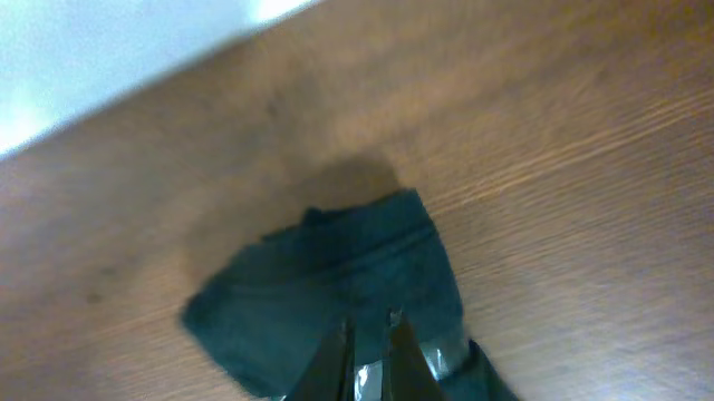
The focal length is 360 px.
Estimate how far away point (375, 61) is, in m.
0.199
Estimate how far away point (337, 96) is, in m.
0.202
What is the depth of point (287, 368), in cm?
19.1
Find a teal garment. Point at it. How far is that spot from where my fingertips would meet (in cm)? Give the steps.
Where the fingertips would meet: pixel (352, 331), depth ≈ 9.5 cm
Teal garment: pixel (355, 263), depth ≈ 18.7 cm
Forward = object depth − fingertip depth = 18.7 − 9.5 = 9.2 cm
Right of the fingertips ≈ 0.1 cm
Down from the fingertips ≈ -0.2 cm
Total distance = √(forward² + right² + down²) = √(9.2² + 0.1² + (-0.2)²) = 9.2 cm
